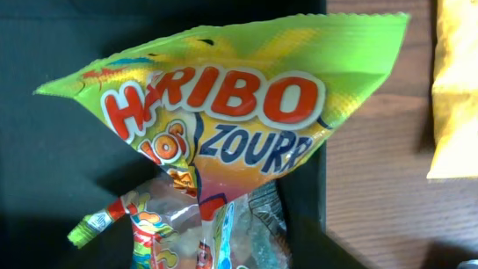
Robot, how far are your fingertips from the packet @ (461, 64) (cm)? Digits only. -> 20.7
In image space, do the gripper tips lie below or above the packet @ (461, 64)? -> below
